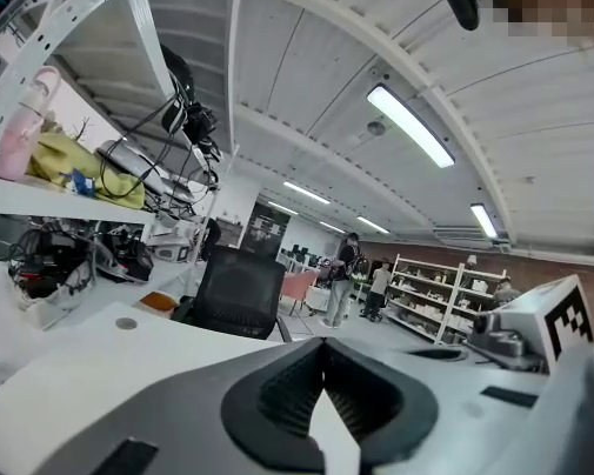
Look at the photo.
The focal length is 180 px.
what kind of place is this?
it looks like an open workshop or lab space with desks and storage shelves.
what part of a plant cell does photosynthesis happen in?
the chloroplast
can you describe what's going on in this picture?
a gripper is held over a white table in a big room with long ceiling lights. there's a cluttered shelf with cables and a pink bottle on the left, and a dark mesh-backed chair by the table. further back, a few people are standing near white shelves full of stuff.
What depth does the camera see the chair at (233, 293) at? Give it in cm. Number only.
100
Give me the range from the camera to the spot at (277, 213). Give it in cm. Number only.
489
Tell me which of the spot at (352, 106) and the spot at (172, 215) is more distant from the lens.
spot at (352, 106)
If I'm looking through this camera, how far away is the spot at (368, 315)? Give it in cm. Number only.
399
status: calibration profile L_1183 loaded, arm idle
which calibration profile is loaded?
the loaded calibration profile is L_1183.
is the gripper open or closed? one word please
closed
